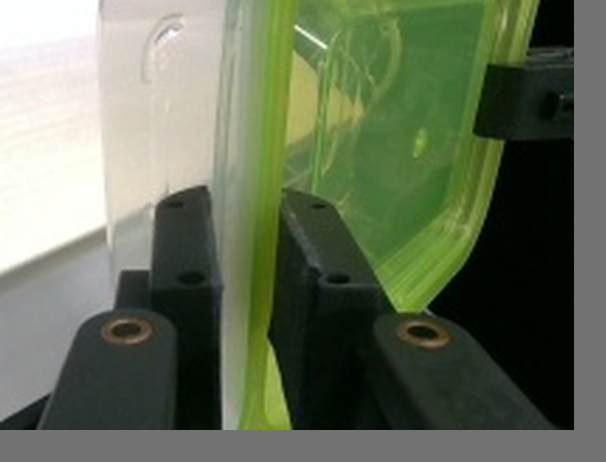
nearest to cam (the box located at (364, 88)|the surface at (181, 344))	the surface at (181, 344)
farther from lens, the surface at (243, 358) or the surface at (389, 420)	the surface at (243, 358)
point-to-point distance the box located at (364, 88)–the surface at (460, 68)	44 mm
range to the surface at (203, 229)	97 mm
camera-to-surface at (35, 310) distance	368 mm
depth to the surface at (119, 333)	72 mm
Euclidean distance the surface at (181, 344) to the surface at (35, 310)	326 mm
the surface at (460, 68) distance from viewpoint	219 mm
